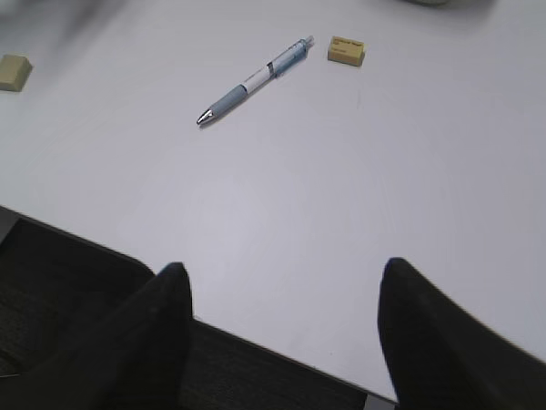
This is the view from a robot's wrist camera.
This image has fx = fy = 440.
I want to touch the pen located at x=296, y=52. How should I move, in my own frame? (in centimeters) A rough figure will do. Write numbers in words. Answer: one centimetre to the right, three centimetres up, thirty-five centimetres forward
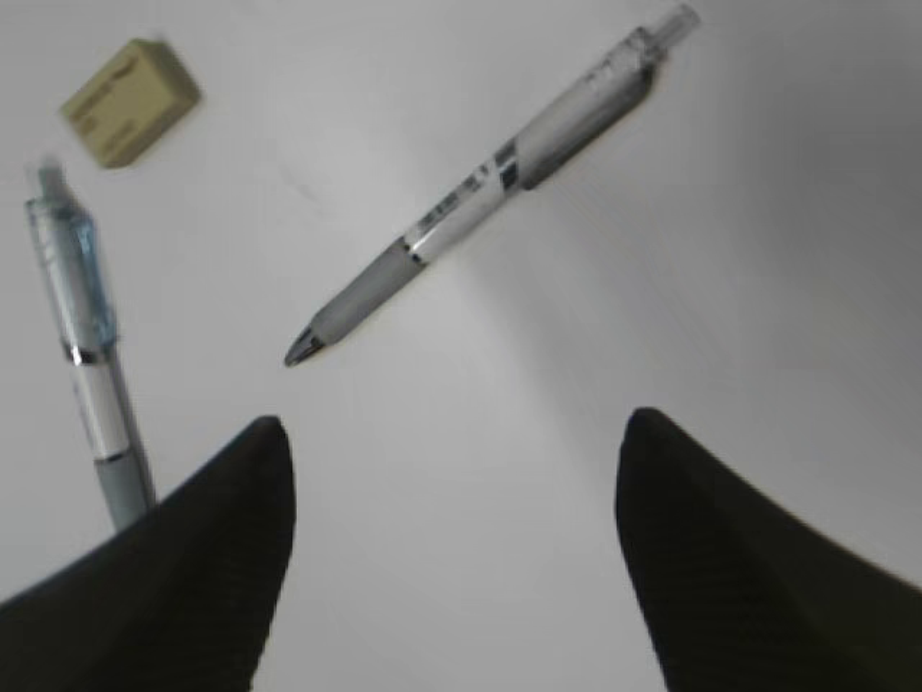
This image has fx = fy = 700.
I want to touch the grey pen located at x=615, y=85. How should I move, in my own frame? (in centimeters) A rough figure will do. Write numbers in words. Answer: four centimetres to the right, five centimetres up, nine centimetres forward
